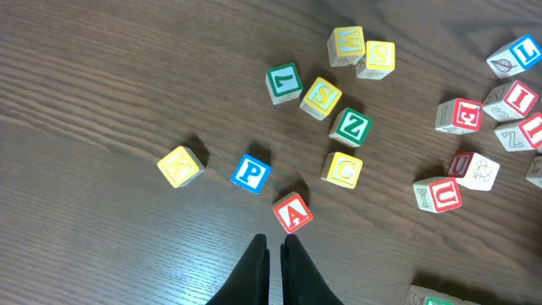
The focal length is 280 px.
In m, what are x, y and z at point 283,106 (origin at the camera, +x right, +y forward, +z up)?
(0.011, 0.305, 0.051)

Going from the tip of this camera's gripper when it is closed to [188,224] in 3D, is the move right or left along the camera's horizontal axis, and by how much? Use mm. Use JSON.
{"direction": "left", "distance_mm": 89}

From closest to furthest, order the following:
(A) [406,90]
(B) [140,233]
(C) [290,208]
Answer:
1. (C) [290,208]
2. (B) [140,233]
3. (A) [406,90]

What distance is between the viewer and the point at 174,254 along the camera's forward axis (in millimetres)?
288

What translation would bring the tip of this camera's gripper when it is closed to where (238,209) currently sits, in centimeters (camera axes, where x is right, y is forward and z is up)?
(-3.6, 20.0, -2.7)

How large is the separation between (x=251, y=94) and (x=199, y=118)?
63 mm

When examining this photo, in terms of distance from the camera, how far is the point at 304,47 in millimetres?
311

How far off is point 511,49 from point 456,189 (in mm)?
163

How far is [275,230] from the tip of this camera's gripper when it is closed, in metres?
0.206

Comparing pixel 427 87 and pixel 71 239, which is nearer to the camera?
pixel 71 239

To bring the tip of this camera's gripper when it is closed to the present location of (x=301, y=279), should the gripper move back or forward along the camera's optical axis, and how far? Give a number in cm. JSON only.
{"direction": "back", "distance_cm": 3.2}

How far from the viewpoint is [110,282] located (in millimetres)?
283

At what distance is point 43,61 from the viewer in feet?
0.970

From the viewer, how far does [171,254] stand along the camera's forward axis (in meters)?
0.288

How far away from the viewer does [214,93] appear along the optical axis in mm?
302

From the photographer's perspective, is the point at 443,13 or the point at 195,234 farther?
the point at 443,13

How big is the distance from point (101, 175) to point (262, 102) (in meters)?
0.190

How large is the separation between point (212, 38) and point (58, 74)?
6.74 inches

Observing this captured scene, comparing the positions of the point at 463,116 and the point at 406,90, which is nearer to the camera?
the point at 463,116

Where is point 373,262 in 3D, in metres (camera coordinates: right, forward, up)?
(0.110, 0.299, -0.119)

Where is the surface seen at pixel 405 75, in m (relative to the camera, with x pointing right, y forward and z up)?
(0.152, 0.315, 0.089)

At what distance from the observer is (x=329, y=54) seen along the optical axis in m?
0.307

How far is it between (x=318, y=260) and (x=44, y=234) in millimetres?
289

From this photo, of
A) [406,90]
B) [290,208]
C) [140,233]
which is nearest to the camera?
[290,208]

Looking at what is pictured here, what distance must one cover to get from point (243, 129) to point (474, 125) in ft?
0.795

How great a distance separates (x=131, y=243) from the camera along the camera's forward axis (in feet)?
0.941

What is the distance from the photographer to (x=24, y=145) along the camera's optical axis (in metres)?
0.288
